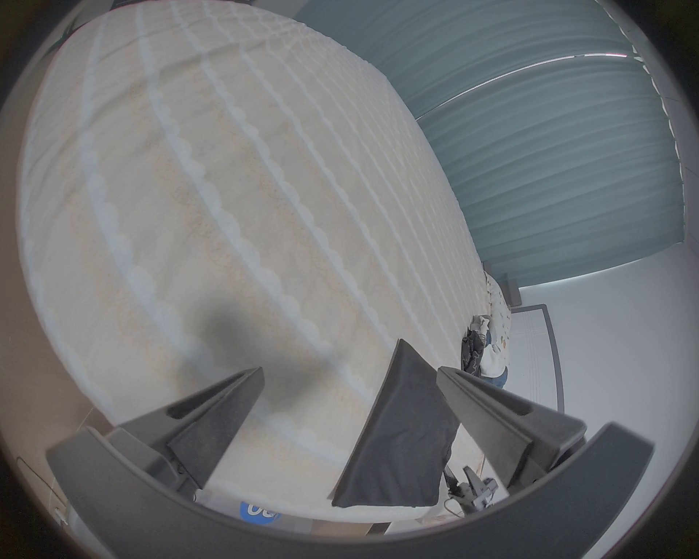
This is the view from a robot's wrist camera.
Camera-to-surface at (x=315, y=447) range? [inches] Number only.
5.4
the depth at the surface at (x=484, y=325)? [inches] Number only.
22.5
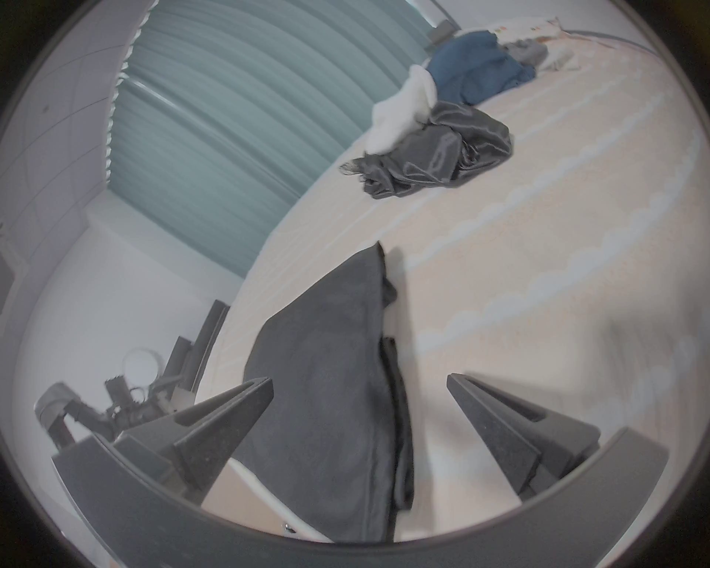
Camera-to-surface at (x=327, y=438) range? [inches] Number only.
4.6
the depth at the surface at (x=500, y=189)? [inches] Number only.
5.1
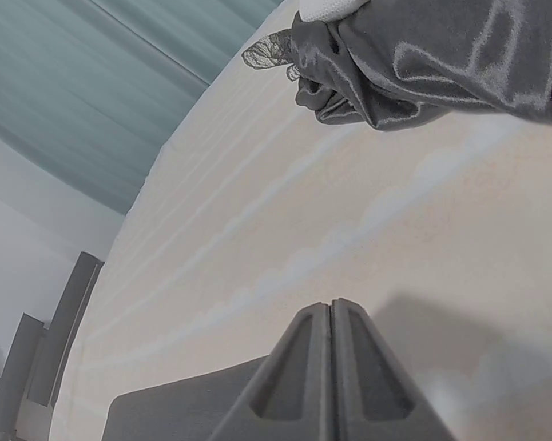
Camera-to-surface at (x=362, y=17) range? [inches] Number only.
5.6
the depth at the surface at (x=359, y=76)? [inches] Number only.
5.7
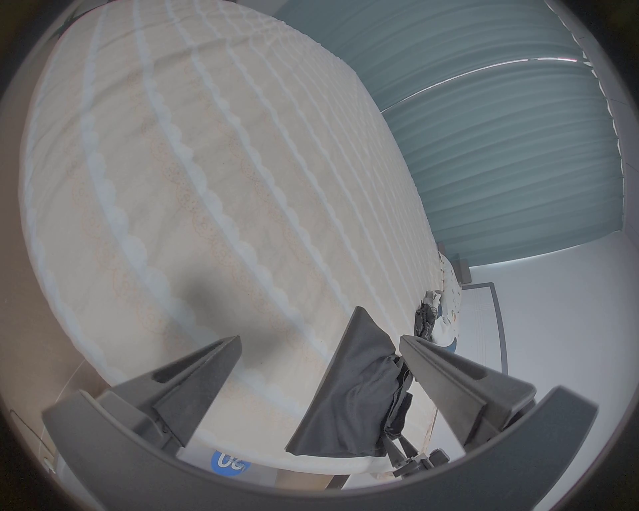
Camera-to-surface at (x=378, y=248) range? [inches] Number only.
14.5
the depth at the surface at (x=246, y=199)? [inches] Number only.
6.4
